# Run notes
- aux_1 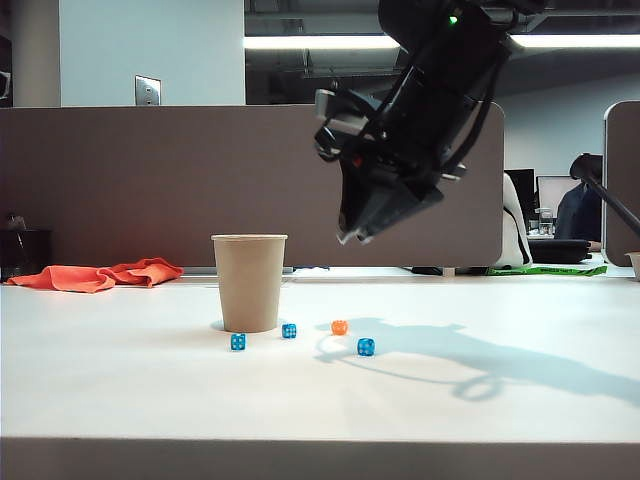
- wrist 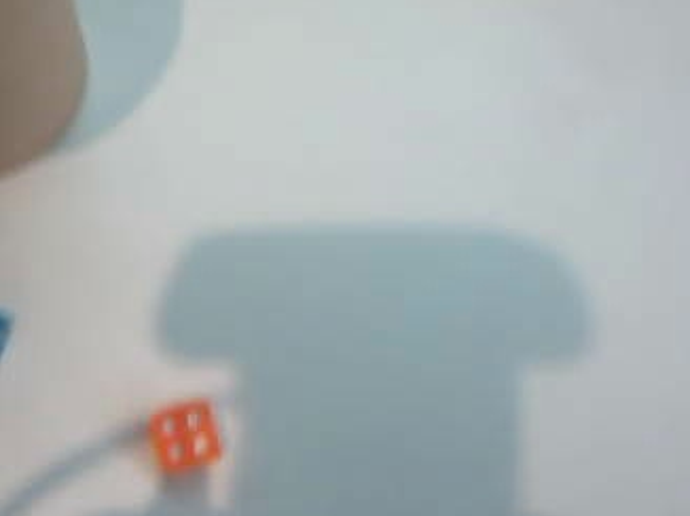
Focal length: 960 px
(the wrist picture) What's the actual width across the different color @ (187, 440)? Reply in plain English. Measured across, the different color @ (187, 440) comes to 0.5 in.
